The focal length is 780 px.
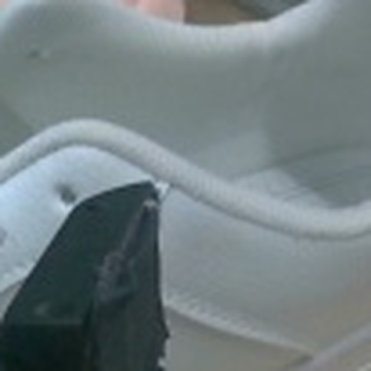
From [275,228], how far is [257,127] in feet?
0.249

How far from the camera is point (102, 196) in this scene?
101 mm

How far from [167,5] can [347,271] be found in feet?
0.510

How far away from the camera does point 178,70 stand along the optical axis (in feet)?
0.663

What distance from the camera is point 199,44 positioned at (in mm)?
202

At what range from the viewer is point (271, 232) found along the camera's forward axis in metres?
0.157

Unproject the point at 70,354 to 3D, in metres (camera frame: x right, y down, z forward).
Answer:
(-0.010, 0.016, 0.073)

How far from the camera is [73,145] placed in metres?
0.146

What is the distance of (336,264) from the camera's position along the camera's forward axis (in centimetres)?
16.4

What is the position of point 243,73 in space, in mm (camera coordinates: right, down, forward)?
(16, -30, 212)

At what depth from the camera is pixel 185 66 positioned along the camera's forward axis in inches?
7.98

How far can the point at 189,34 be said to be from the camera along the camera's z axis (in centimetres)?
20.0

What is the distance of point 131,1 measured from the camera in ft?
0.964

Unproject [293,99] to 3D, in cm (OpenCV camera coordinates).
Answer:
(3.1, -2.5, 22.2)
